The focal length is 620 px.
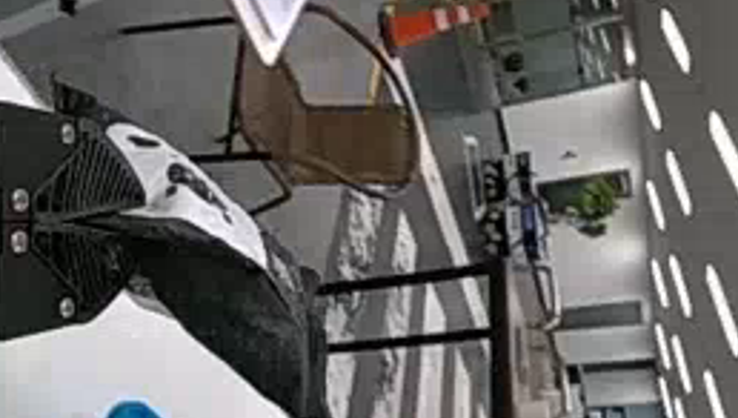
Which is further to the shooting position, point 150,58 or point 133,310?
point 150,58

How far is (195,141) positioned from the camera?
2.112 metres

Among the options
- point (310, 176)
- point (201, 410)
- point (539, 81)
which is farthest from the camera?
point (539, 81)

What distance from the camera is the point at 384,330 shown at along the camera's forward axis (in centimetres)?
371.2

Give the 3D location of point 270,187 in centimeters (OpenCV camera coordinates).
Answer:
(-42.1, -9.0, 260.8)

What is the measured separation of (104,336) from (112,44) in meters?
1.468

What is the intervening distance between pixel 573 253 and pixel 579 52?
3168 millimetres

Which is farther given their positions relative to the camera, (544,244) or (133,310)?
(544,244)

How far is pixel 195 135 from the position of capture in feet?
6.951

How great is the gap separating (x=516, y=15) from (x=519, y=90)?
1.173 meters

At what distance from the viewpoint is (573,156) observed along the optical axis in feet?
30.220

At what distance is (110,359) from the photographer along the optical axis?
0.544m

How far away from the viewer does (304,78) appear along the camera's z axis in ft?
11.232

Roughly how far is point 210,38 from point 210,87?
20.4 centimetres

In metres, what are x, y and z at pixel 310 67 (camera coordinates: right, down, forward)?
(-0.340, -0.808, 3.539)

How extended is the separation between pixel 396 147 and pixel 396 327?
7.252 ft

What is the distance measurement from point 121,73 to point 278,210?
99.2 centimetres

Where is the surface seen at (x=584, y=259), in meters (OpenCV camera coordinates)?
(3.089, 0.726, 9.050)

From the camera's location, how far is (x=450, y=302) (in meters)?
5.568

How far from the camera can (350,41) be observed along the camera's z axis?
4.280 m

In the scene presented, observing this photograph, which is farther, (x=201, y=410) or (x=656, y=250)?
(x=656, y=250)

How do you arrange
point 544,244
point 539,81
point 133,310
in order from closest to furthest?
point 133,310 < point 544,244 < point 539,81

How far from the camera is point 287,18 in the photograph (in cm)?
120.1
